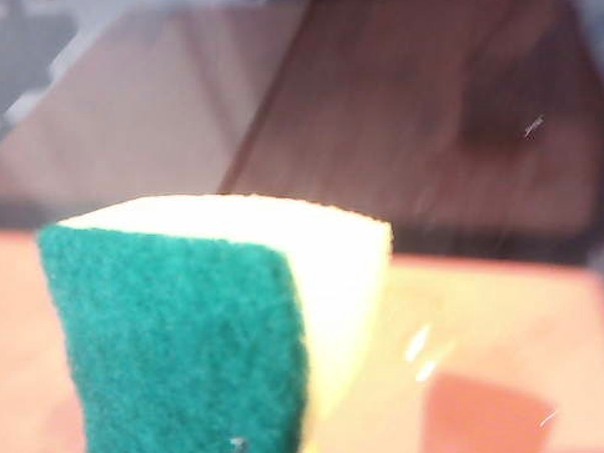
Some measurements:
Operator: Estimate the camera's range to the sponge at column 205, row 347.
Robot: 90 mm
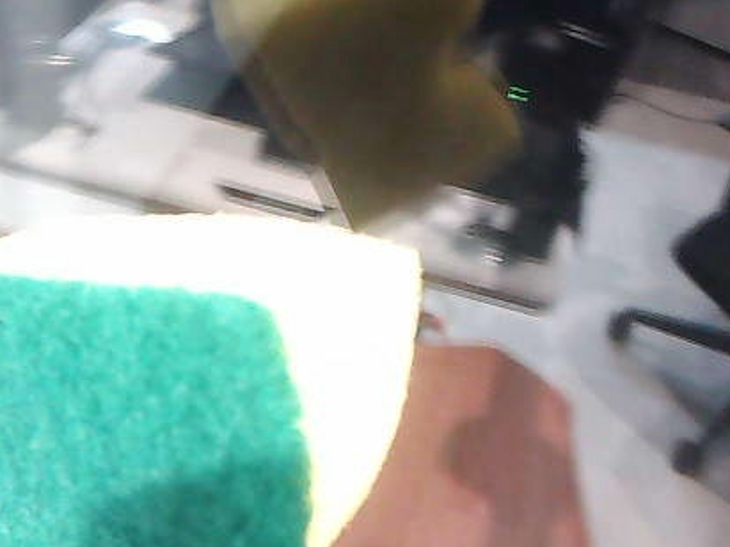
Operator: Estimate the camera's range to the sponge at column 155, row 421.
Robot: 90 mm
